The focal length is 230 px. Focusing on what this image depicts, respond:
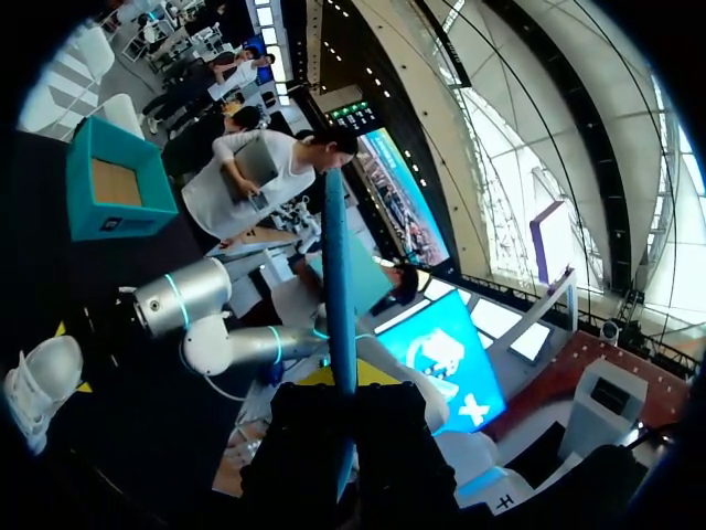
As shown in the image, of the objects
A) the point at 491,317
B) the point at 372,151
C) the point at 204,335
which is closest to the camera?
the point at 204,335

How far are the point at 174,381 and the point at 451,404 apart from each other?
1501 mm

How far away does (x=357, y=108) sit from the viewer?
6448 mm

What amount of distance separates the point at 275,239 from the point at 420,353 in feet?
8.930

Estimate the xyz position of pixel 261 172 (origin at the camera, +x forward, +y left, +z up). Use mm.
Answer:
(1005, 431, 473)

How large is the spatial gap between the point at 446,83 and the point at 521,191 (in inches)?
142.44

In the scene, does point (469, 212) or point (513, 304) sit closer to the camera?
point (513, 304)

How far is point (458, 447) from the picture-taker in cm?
35.6

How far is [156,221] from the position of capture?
50.9cm

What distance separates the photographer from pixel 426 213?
6.738 meters

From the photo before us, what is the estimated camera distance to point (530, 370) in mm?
1787

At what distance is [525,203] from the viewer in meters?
4.491

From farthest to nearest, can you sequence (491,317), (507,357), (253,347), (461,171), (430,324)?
(461,171) > (491,317) > (507,357) > (430,324) > (253,347)

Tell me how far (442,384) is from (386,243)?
6270 mm

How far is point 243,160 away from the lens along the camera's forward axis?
3.227 ft

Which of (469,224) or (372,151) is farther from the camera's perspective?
(372,151)

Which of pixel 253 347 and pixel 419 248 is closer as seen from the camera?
pixel 253 347

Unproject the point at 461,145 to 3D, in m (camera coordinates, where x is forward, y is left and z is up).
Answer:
(5.475, -3.190, 3.602)

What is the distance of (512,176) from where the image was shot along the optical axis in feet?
15.025

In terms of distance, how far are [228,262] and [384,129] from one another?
641.4 cm

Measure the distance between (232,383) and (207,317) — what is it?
1.375 feet

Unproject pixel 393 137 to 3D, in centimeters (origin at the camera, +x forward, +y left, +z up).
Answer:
(657.5, -136.8, 428.2)

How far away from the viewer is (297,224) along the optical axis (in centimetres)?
375.4
